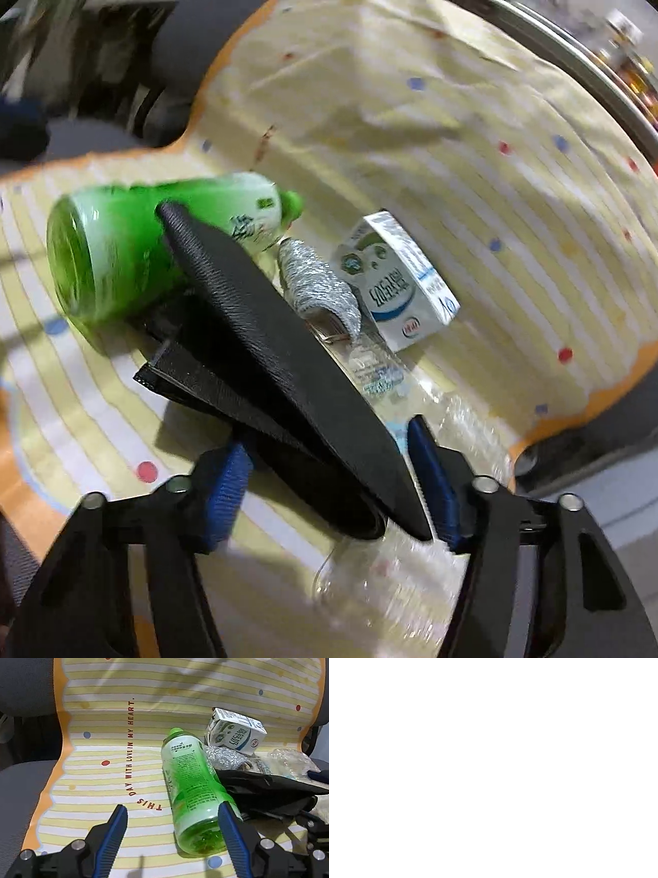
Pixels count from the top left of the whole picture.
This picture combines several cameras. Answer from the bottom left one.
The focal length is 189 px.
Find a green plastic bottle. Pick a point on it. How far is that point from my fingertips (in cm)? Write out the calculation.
Where the fingertips would meet: at (172, 811), depth ≈ 13.1 cm
Green plastic bottle: at (190, 790), depth ≈ 18.5 cm
Forward = object depth − fingertip depth = 18.5 − 13.1 = 5.4 cm
Right of the fingertips ≈ 1.9 cm
Down from the fingertips ≈ -0.6 cm
Straight-line distance = √(forward² + right² + down²) = √(5.4² + 1.9² + (-0.6)²) = 5.8 cm
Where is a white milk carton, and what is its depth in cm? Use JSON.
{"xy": [237, 734], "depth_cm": 34.4}
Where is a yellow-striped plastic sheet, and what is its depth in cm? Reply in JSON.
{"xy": [141, 683], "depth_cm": 30.1}
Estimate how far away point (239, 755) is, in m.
0.32
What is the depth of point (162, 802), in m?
0.25
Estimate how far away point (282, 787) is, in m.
0.19
